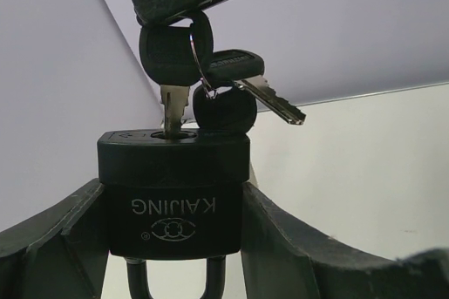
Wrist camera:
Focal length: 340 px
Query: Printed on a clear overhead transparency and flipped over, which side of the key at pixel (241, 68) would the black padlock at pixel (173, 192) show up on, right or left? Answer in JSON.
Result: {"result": "right"}
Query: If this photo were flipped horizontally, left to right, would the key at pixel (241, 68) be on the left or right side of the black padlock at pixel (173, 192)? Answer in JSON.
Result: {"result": "left"}
